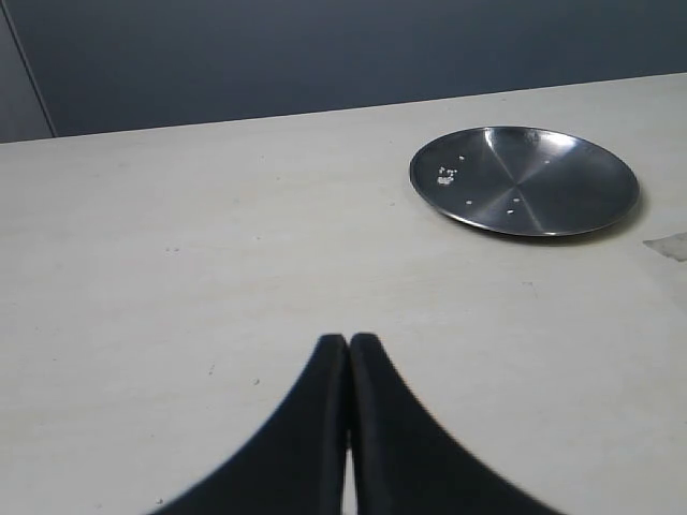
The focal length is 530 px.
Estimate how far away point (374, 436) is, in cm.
7.6
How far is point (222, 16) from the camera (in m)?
0.745
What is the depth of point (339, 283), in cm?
39.5
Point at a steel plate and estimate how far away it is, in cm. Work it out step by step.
Position in the image: (526, 180)
Endpoints: (411, 181), (638, 181)
Span in pixels = 638 − 411 = 227 px
True span ≈ 19.7 cm
Distance = focal length × true span ÷ span in pixels = 530 × 19.7 ÷ 227 = 46.0 cm
